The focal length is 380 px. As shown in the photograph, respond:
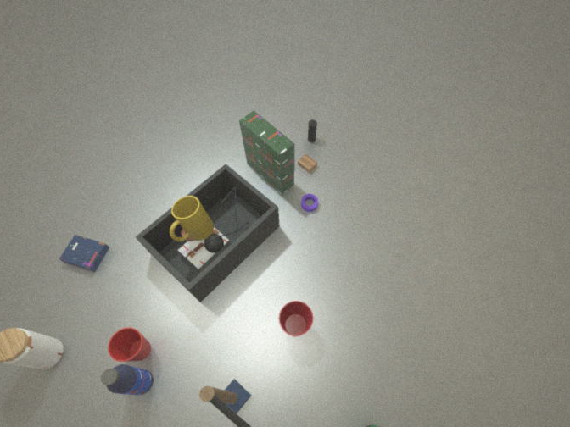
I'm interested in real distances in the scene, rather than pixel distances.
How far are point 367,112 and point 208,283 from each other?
0.789 metres

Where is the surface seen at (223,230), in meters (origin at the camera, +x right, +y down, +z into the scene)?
(-0.174, 0.050, 1.109)

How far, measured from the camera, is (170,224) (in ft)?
3.400

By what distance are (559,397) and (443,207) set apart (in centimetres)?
56.9

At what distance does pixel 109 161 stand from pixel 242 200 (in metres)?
0.434

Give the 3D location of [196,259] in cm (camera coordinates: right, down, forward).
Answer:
(-23.3, 12.3, 103.6)

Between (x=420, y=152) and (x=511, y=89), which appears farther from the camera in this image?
(x=511, y=89)

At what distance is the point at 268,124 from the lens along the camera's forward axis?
3.370 feet

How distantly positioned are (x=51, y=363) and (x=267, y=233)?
1.931ft

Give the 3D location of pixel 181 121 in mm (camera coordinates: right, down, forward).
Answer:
(-339, -305, 1298)

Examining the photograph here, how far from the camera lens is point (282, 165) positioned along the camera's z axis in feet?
3.391

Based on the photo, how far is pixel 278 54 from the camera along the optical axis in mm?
1442

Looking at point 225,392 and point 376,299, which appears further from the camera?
point 376,299

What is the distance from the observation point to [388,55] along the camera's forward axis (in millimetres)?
1439

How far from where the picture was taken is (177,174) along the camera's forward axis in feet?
3.942

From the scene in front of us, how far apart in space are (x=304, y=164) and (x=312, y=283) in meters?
0.376

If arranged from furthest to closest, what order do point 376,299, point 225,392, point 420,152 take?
point 420,152
point 376,299
point 225,392

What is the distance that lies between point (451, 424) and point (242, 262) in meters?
0.659

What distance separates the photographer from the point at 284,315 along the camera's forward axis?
0.956m

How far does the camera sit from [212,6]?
156.9 centimetres

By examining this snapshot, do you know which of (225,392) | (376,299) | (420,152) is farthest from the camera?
(420,152)

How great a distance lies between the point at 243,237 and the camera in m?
0.970

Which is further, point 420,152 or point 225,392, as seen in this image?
point 420,152
